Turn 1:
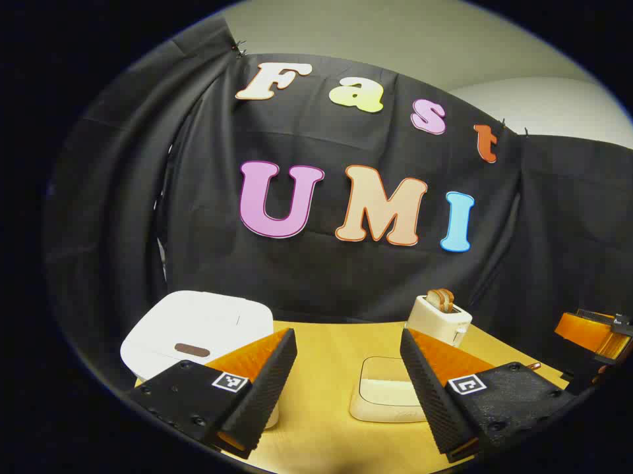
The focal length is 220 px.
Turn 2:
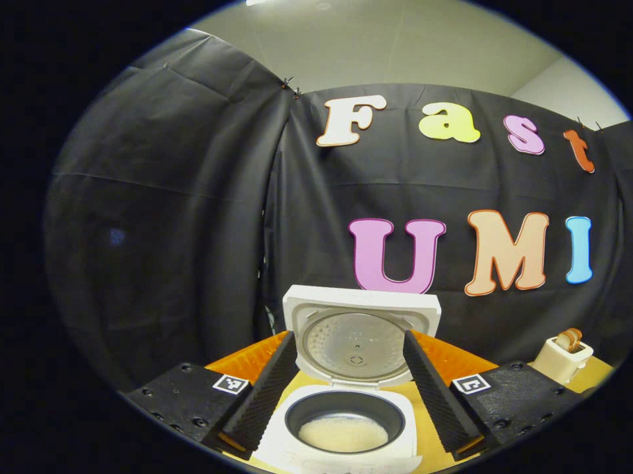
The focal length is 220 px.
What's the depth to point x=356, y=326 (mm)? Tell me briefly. The distance from the camera to point x=356, y=326 is 264 mm.
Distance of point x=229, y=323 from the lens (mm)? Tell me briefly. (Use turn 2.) Point x=229, y=323 sits 557 mm from the camera.
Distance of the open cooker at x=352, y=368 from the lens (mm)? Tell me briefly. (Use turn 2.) In camera coordinates, the open cooker at x=352, y=368 has a depth of 282 mm.
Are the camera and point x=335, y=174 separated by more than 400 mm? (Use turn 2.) Yes
